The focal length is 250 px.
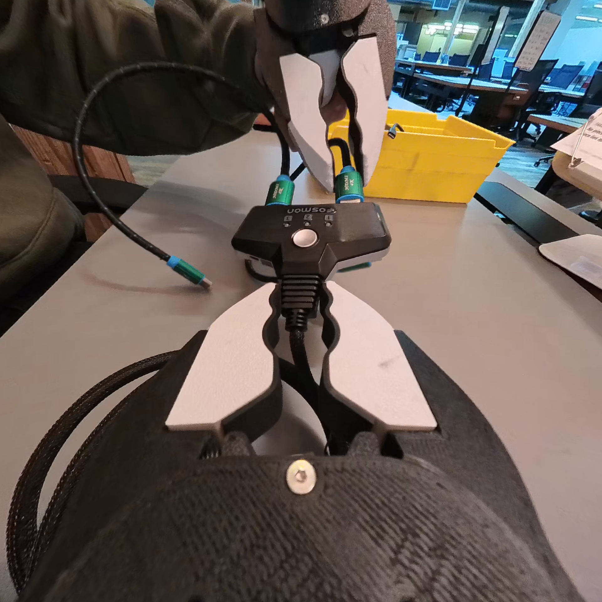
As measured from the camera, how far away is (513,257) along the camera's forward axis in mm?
342

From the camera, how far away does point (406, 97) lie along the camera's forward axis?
3907 mm

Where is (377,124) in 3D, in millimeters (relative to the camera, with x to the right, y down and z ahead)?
(54, -124, 177)

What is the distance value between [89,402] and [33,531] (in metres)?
0.049

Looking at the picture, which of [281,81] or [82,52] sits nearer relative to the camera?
[281,81]

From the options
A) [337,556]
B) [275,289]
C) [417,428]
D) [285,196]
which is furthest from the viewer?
[285,196]

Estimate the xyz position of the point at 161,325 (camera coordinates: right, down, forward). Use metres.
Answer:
(-0.119, 0.021, 0.216)

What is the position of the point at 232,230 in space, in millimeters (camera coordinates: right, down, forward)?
(-90, -92, 331)

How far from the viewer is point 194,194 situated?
0.397 meters

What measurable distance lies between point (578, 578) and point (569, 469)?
2.24 inches

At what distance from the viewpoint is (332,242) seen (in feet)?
0.477

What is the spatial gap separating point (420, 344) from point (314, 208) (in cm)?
15.2

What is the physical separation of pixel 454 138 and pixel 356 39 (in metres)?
0.281

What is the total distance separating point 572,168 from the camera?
308mm

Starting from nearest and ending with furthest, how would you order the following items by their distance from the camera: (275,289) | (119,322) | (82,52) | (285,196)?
1. (275,289)
2. (285,196)
3. (119,322)
4. (82,52)

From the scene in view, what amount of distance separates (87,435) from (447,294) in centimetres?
32.7

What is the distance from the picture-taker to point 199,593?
37mm

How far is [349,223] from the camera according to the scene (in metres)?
0.153

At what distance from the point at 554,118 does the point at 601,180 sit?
2.160m

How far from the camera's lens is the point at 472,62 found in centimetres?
387.5

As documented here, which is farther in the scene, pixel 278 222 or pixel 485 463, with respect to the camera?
pixel 278 222

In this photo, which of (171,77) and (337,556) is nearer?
(337,556)

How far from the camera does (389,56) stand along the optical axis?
0.172 metres
